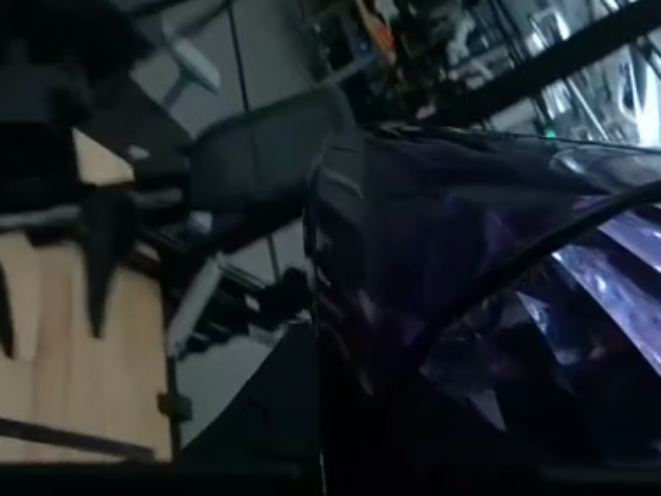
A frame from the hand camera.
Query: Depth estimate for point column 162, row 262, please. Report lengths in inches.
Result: Point column 162, row 262 sits about 31.2 inches away.
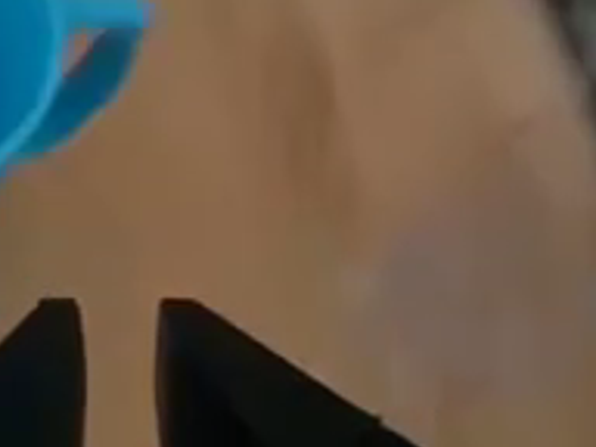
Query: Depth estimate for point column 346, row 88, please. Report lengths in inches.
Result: Point column 346, row 88 sits about 17.2 inches away.
